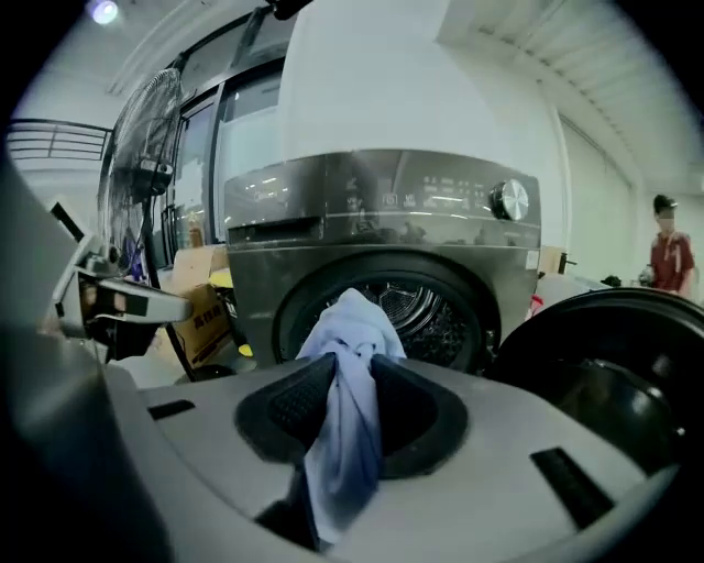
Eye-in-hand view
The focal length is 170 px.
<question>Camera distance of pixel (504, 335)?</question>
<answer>~0.250 meters</answer>
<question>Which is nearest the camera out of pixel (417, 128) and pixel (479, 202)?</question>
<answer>Pixel (479, 202)</answer>
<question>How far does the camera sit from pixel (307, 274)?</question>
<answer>~0.248 meters</answer>
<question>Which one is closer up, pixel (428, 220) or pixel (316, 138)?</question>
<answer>Pixel (428, 220)</answer>
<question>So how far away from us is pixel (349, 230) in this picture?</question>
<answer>~0.223 meters</answer>
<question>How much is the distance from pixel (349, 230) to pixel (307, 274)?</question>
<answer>~0.092 meters</answer>
